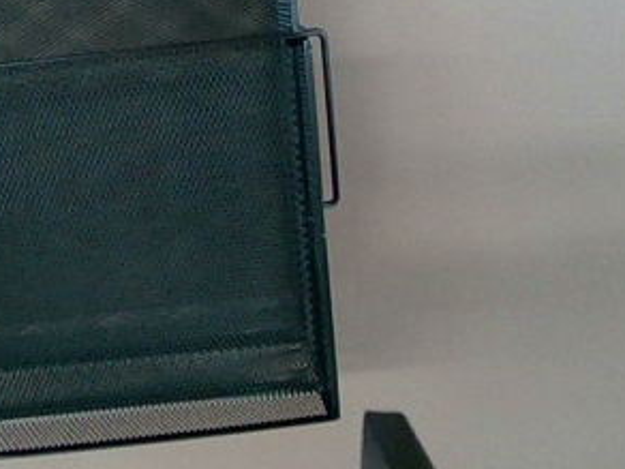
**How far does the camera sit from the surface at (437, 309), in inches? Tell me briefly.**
The surface at (437, 309) sits 23.8 in from the camera.

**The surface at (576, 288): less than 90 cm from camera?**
yes

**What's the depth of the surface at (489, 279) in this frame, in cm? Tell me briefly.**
Along the camera's viewing axis, the surface at (489, 279) is 60.3 cm out.

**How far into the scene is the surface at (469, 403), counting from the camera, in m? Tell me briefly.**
The surface at (469, 403) has a depth from the camera of 0.628 m.

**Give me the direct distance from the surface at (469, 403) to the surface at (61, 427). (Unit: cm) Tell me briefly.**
The estimated distance from the surface at (61, 427) to the surface at (469, 403) is 30.8 cm.

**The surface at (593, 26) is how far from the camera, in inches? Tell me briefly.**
The distance between the lens and the surface at (593, 26) is 22.1 in.

